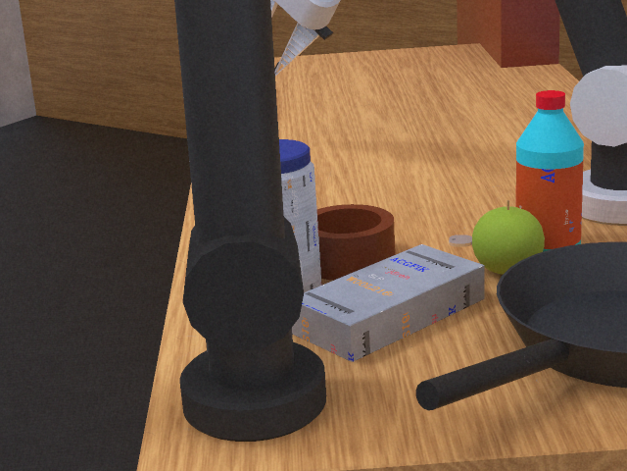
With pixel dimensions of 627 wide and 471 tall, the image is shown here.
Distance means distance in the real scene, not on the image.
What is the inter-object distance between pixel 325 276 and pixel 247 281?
0.339 m

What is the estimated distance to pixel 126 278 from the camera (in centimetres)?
320.3

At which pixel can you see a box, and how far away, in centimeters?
(388, 301), 103.6 centimeters

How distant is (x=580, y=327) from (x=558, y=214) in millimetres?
172

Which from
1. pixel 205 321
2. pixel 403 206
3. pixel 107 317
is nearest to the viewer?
pixel 205 321

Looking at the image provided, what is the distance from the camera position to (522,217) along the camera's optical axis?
1141mm

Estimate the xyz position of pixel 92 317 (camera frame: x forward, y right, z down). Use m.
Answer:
(2.969, -0.586, 0.217)

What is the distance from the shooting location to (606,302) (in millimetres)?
1083

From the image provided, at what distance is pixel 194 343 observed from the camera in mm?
1064

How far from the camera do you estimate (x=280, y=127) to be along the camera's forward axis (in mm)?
1747

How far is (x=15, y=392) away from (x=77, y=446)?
1.046 feet

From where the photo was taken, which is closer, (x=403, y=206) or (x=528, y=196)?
(x=528, y=196)

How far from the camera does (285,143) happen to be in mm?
1126

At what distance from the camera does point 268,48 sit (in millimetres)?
825

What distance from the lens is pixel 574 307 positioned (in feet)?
3.536

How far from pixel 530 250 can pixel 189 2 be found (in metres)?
0.492

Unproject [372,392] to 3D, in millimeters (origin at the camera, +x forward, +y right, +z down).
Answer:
(958, 51, 134)

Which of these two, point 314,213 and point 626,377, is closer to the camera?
point 626,377
